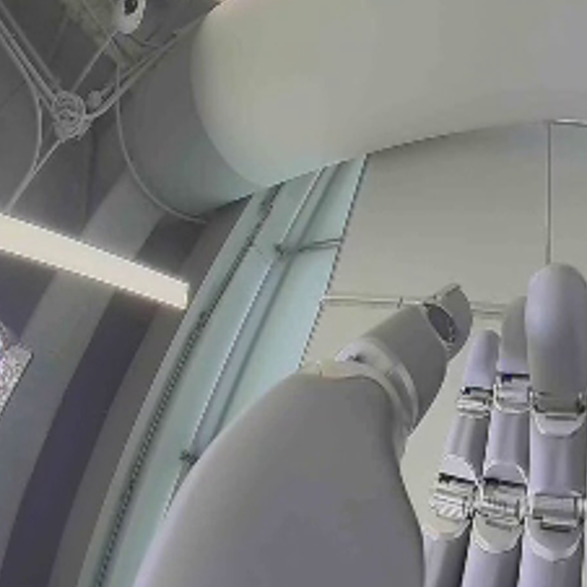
Prompt: Which one is more in the foreground, pixel x=89, y=487 or pixel x=518, y=240?
Response: pixel x=518, y=240

Prompt: Work out how far pixel x=266, y=110 is from the camera's viewpoint. Measure in meters. Leave out the unit.
Response: 1.55

Prompt: Compute the depth of pixel x=310, y=222 in camera coordinates. Measure in meters. Leave out the unit.
Response: 2.30

Prompt: Could you estimate how far pixel x=354, y=245 is from the camera? Measure in meters. Leave out the unit.
Response: 1.64

Prompt: I'm wondering how far pixel x=266, y=110 is from pixel x=310, y=222. Measure in meters. Leave out the unit.
Response: 0.84

Prompt: How much extra distance from the camera does pixel x=216, y=216 have compared with pixel x=172, y=294? Measure in meters. Leave out the unit.
Response: 0.72

Prompt: What is the Euclidean distance between pixel x=172, y=294 and pixel x=89, y=487? Measure in meters. Leave out the unit.
Response: 0.97

